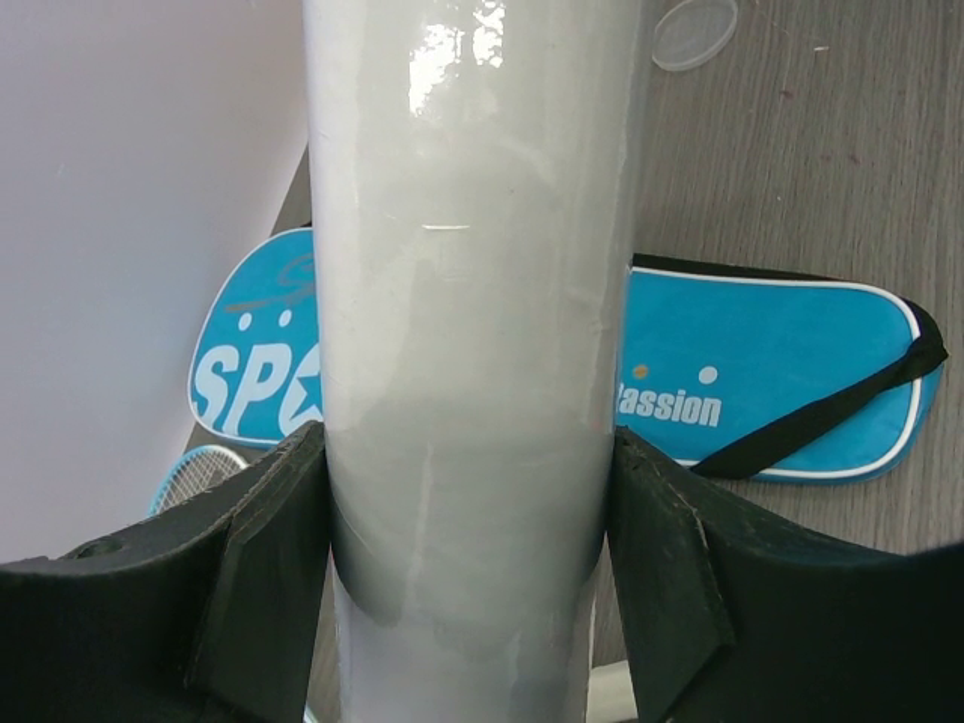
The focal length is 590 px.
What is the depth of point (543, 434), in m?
0.105
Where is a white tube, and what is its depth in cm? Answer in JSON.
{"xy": [476, 124], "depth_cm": 8.9}
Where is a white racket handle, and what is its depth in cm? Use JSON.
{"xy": [610, 686], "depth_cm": 29.3}
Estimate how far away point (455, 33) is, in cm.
8.6
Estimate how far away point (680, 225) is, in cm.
39.2
